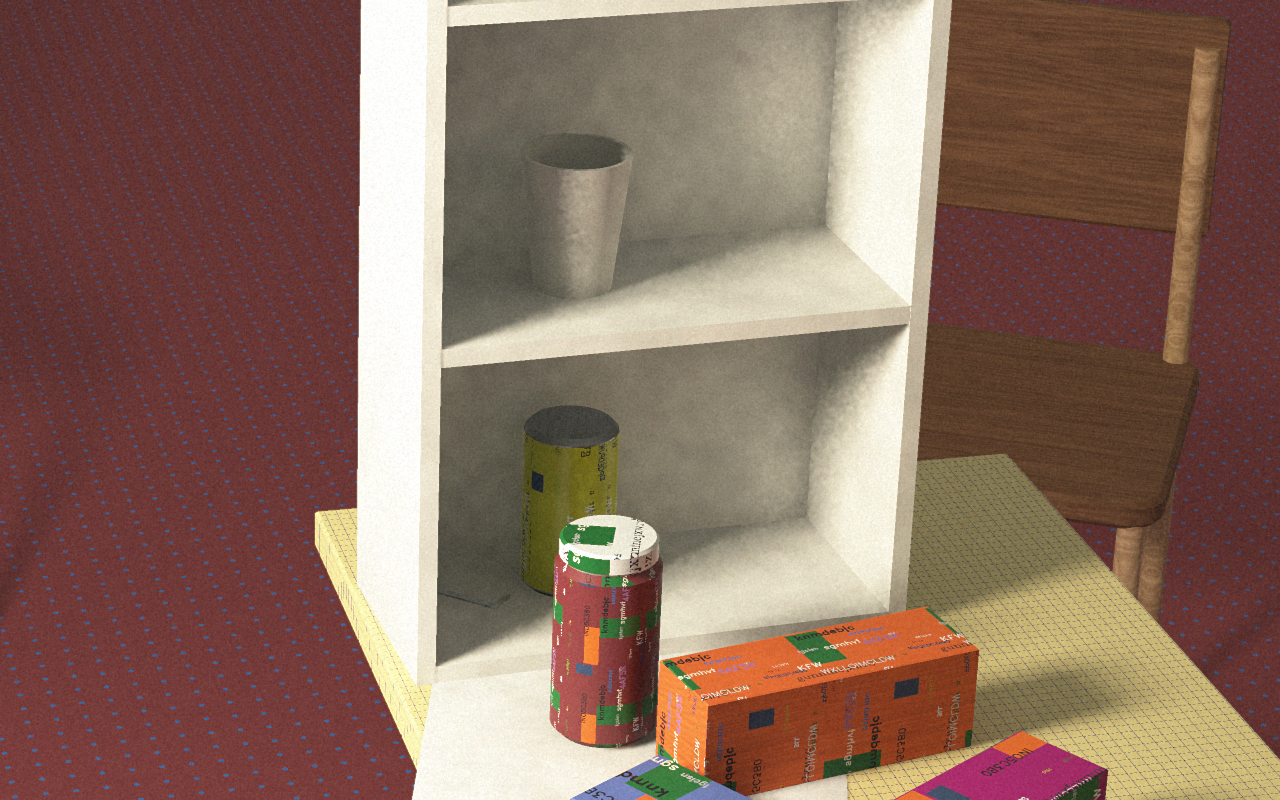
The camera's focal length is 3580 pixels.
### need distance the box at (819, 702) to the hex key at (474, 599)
around 0.31m

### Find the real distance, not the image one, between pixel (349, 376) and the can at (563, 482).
around 2.55m

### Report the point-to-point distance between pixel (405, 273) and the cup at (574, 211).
around 0.12m

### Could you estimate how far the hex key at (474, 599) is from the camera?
around 2.49m

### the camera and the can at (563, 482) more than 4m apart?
no

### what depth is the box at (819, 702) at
around 2.28m

